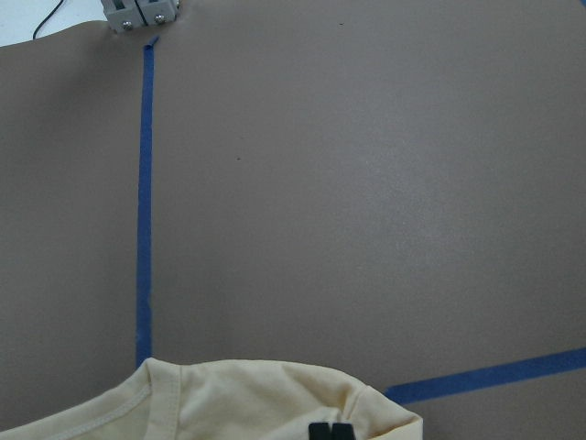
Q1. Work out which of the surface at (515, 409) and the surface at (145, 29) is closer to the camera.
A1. The surface at (515, 409) is closest.

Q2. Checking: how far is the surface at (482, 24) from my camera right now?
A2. About 37.5 cm.

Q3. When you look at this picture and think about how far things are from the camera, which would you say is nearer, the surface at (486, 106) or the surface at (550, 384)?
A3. The surface at (550, 384) is in front.

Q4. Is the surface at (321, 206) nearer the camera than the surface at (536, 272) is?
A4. nope

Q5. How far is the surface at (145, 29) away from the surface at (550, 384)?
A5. Roughly 44.5 cm in a straight line.

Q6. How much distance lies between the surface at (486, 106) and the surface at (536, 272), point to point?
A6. The distance is about 13.9 cm.

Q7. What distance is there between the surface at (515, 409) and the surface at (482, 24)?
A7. Around 31.7 cm.

